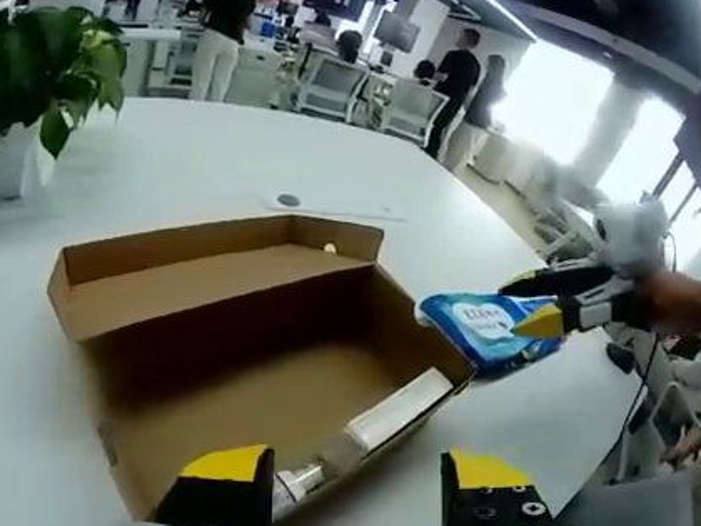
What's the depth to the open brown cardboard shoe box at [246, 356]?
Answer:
0.320 meters
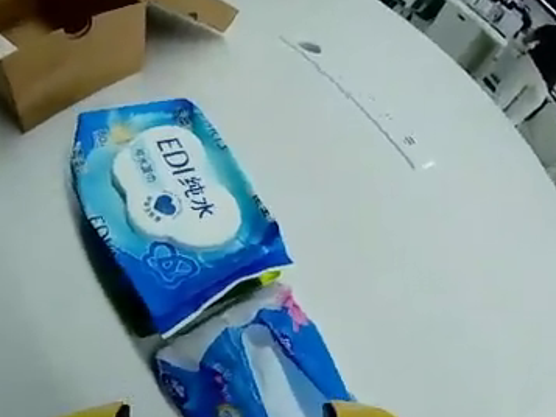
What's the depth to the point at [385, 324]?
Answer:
0.262 meters
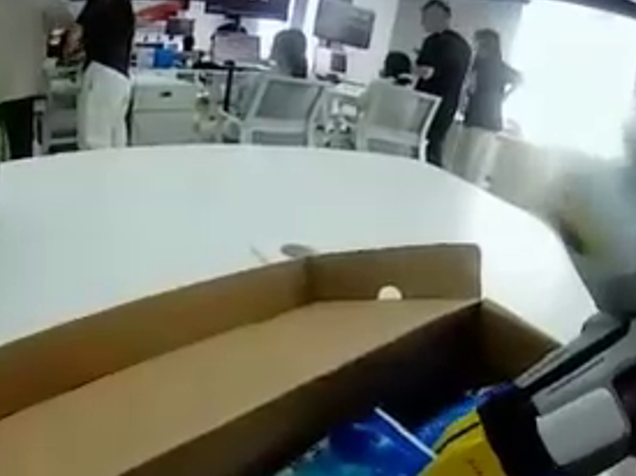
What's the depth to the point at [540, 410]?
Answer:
0.156 meters
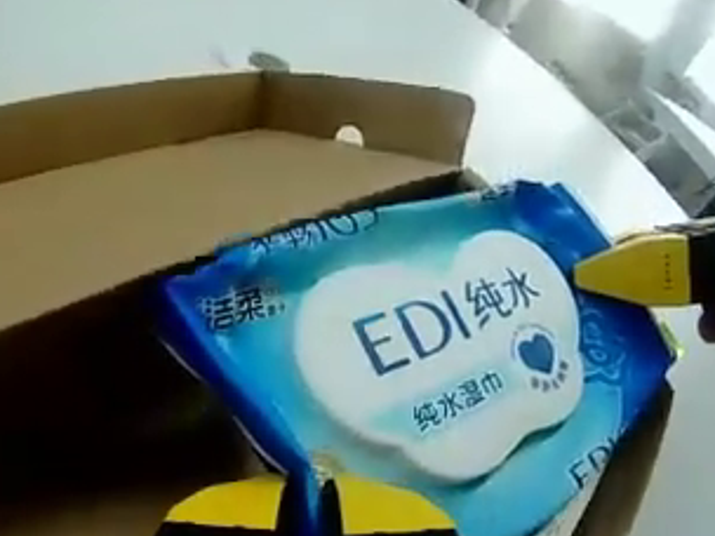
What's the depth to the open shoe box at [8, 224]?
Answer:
0.150 meters
